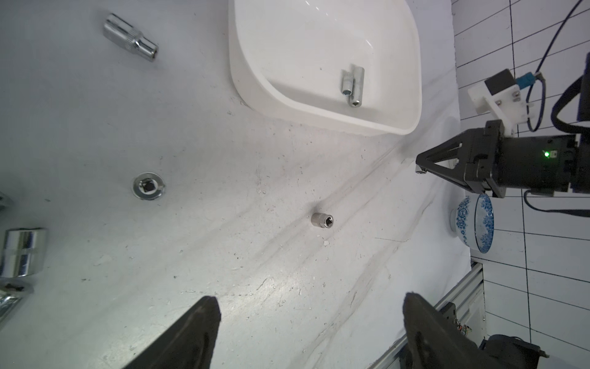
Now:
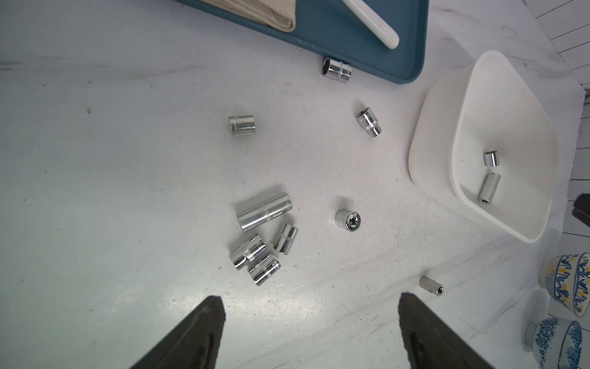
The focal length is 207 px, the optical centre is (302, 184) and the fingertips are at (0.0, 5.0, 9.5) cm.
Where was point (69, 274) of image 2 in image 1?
out of view
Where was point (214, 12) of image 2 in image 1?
out of view
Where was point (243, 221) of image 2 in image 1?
out of view
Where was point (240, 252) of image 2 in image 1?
out of view
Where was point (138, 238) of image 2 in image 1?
out of view
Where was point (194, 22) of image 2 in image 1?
out of view
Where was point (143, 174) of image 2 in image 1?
out of view
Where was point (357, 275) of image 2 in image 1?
[211, 248]
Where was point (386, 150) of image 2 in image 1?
[193, 77]
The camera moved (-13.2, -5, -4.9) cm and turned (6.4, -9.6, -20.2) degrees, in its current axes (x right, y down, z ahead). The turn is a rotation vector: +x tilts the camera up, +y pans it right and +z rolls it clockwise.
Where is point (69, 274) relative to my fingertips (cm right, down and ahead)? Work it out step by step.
In image 1: out of view, so can't triangulate
Depth by eye ~ 13.8 cm
Right of the camera ~ -15.5 cm
Down from the camera ~ 5.6 cm
Offset = (right, down, depth) - fingertips = (-15.5, 5.6, 13.8) - (0.0, 5.0, 9.5) = (-15.5, 0.6, 4.3) cm
Would closing now pinch that exact spot? no
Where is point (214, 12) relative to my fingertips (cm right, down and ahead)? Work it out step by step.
In image 1: out of view, so can't triangulate
Depth by eye ~ 15.8 cm
Right of the camera ~ -6.7 cm
Down from the camera ~ -12.3 cm
Offset = (right, down, depth) - fingertips = (-6.7, -12.3, 15.8) - (0.0, 5.0, 9.5) = (-6.7, -17.3, 6.3) cm
Would closing now pinch that exact spot? no
